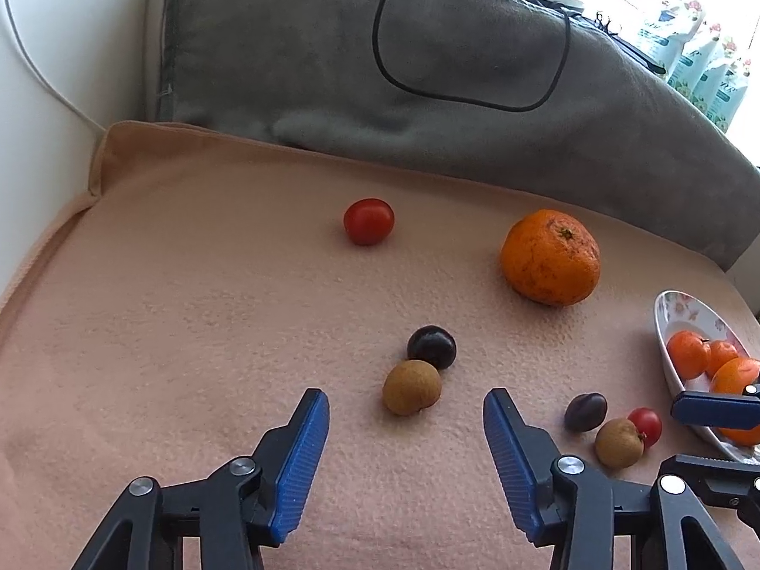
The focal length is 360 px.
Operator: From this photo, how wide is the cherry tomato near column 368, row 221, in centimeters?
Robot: 3.4 cm
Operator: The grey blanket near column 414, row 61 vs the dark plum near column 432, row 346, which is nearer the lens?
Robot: the dark plum
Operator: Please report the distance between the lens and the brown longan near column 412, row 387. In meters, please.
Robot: 0.156 m
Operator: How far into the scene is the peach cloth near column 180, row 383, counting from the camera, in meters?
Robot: 0.137 m
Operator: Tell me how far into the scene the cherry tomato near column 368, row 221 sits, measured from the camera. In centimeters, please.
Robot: 22.6 cm
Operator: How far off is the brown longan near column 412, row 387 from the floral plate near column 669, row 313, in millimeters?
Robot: 246 mm
